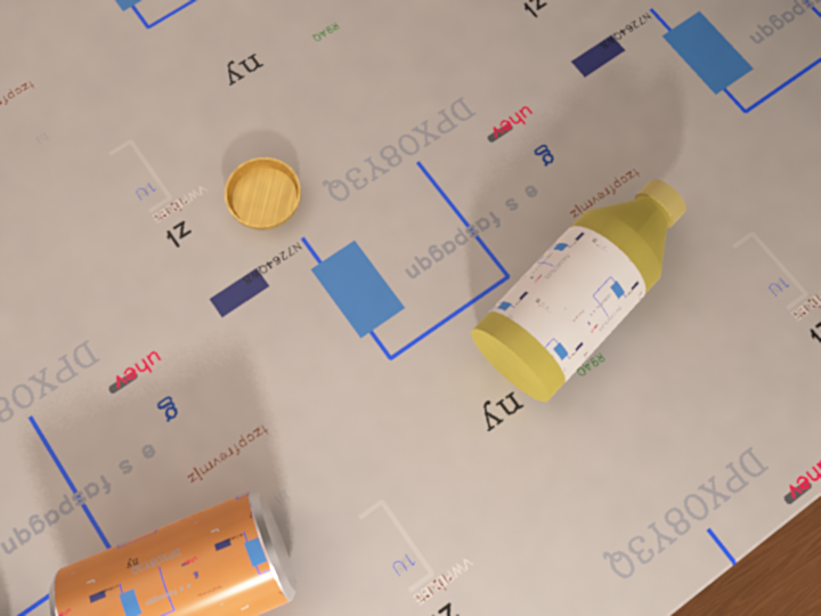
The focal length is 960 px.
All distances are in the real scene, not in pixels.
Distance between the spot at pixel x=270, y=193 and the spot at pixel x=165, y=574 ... 259 mm
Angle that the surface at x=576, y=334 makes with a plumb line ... 53°
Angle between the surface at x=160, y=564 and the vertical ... 72°
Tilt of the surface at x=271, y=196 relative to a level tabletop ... 0°
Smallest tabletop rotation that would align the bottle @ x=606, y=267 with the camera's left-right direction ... 47°
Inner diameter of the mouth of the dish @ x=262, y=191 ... 47 mm
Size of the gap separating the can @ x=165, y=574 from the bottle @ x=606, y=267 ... 158 mm
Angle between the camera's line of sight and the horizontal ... 73°
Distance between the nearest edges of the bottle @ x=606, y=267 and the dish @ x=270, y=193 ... 145 mm
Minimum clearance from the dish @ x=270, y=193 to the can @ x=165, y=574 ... 174 mm
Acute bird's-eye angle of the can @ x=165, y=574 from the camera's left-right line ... 22°
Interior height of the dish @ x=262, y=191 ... 9 mm
